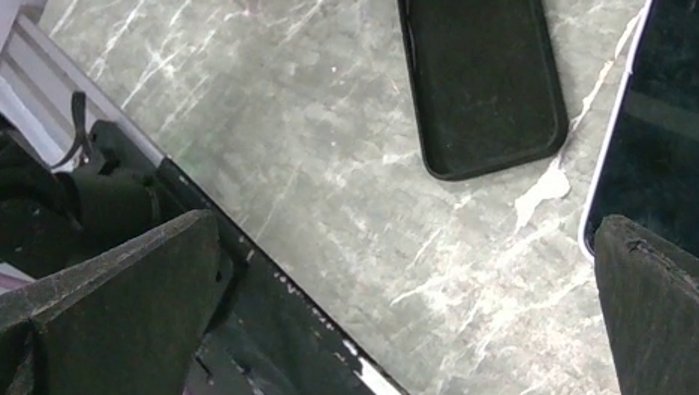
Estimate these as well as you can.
**Question:** Estimate the extra distance from the camera to the spot at (x=78, y=258) compared with the spot at (x=577, y=92). Tell me briefly.
**Answer:** Roughly 116 mm farther from the camera.

**Question:** Estimate the extra distance from the camera to the spot at (x=186, y=129) compared with the spot at (x=580, y=367). Tell me briefly.
**Answer:** Roughly 190 mm farther from the camera.

**Question:** Estimate the extra distance from the camera to the spot at (x=33, y=129) compared with the spot at (x=101, y=165). Tell me briefly.
**Answer:** Roughly 88 mm farther from the camera.

**Question:** Given 200 mm, is the spot at (x=410, y=220) nearer the camera than that?
**Answer:** No.

